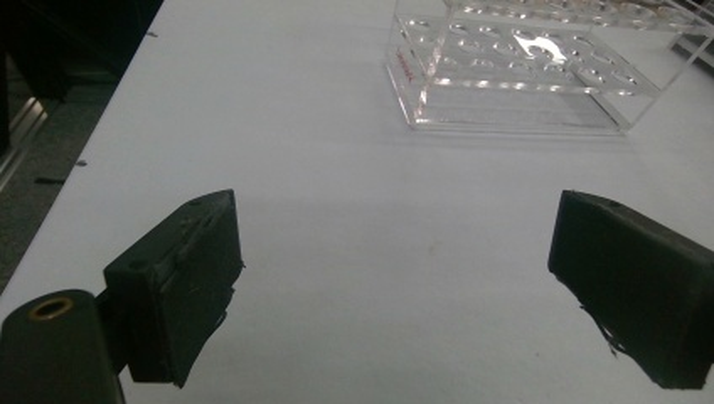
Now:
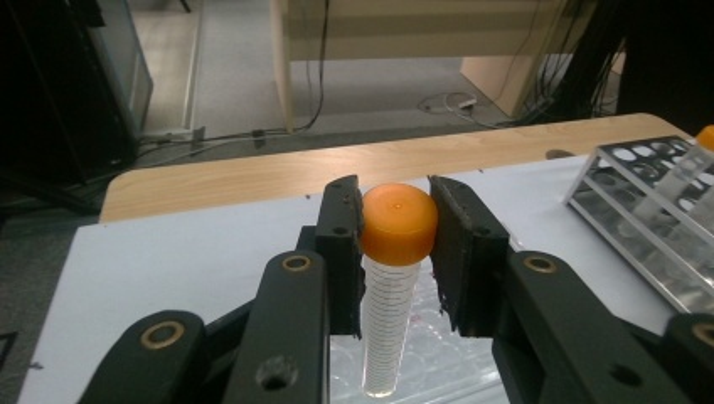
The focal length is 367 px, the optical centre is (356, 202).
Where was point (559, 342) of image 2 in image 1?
on the gripper
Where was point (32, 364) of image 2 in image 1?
[150, 33]
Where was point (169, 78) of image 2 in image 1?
out of view
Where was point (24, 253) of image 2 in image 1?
[86, 117]
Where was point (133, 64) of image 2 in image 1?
out of view
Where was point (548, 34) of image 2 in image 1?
out of view
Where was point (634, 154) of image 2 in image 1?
out of view
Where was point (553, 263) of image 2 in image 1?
on the gripper
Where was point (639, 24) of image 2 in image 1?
out of view
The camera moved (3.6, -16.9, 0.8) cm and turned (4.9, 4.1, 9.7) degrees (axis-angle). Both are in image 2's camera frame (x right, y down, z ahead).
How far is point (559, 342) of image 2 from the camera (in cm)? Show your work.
Match in image 1: it moves with the camera, so can't triangulate
Estimated depth ≈ 5.2 cm
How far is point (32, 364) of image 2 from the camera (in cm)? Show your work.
Match in image 1: (150, 33)
Lens distortion: small
With the camera's turn undone = (150, 33) rotated by (-4.9, -4.1, -9.7) degrees = (98, 102)
Shift in y = 102 - 364 = -262 px
Pixels from centre = 102 - 202 = -100 px
Depth = (focal length * move down - pixels from centre * move ahead) / shift = (367 * (-16.9) - (-100) * 0.8) / (-262) = (-6202.3 - (-80)) / (-262) = -6122.3 / (-262) = 23.4 cm
